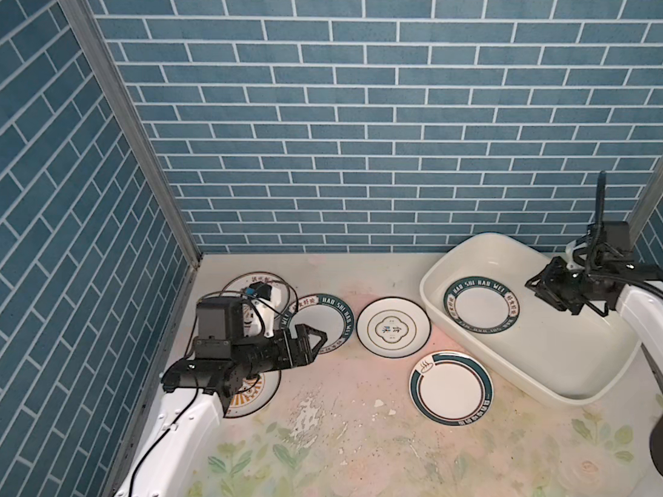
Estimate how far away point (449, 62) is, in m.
0.88
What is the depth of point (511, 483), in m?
0.85
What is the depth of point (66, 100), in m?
0.79
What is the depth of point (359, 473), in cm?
86.4
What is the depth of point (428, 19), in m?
0.81
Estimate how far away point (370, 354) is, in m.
1.02
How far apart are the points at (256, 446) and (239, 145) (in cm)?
65.9
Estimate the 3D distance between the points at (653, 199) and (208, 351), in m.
1.07
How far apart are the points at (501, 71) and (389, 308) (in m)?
0.57
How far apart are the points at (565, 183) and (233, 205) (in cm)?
83.2
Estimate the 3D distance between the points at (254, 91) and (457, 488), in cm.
89.0
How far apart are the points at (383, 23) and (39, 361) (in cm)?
82.6
